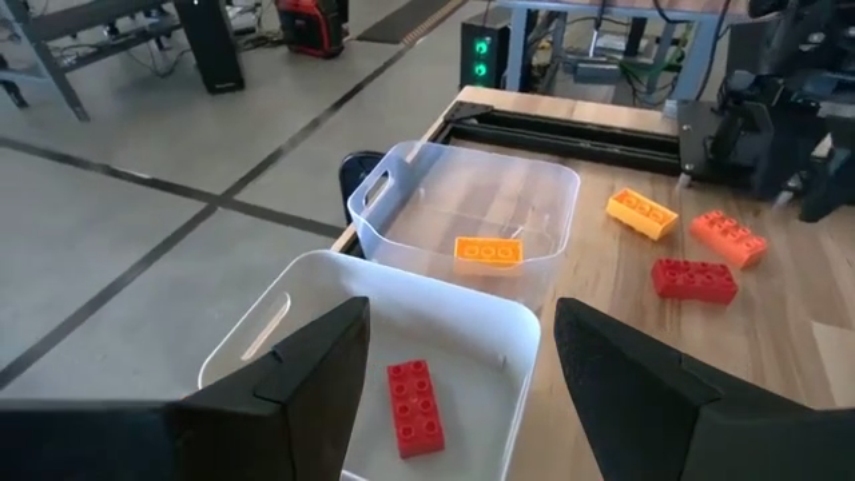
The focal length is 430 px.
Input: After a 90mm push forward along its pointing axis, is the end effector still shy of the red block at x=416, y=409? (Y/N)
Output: Y
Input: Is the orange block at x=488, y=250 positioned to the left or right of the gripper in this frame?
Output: right
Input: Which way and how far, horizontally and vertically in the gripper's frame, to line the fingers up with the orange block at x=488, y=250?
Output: 4.3cm to the right; 9.0cm down
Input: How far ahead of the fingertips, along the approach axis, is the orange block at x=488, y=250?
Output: 28.7cm
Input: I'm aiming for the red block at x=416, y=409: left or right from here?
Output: left
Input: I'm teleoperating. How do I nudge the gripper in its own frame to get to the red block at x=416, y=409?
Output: 2.1cm to the left; 15.5cm down; 14.7cm forward
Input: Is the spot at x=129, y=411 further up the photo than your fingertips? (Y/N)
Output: N
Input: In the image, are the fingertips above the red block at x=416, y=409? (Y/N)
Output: Y
